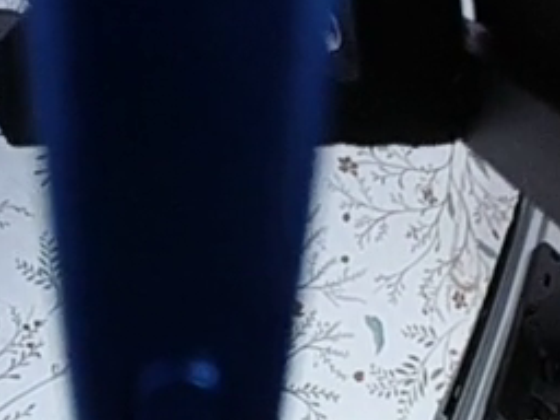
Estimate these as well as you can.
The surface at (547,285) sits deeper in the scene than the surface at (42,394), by 24cm.
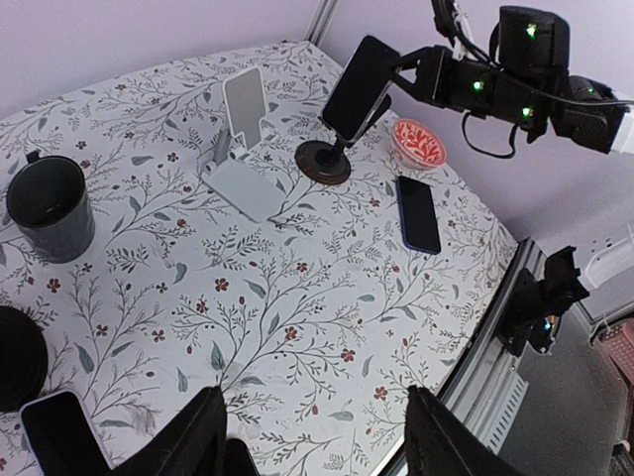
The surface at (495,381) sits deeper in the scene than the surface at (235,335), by 8cm.
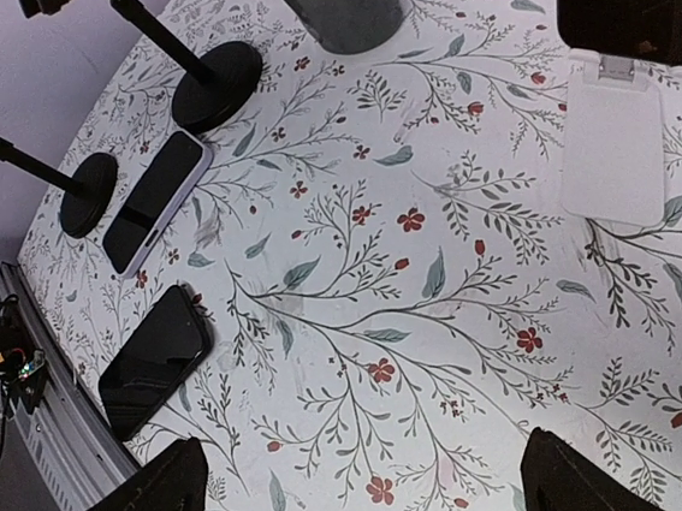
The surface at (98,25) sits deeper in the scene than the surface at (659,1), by 42cm.
